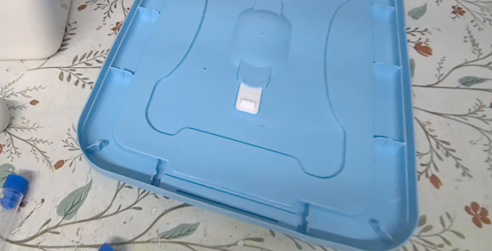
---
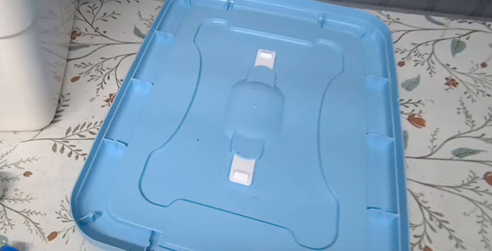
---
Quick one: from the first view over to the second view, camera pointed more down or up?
up
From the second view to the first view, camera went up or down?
down
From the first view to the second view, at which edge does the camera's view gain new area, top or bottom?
top
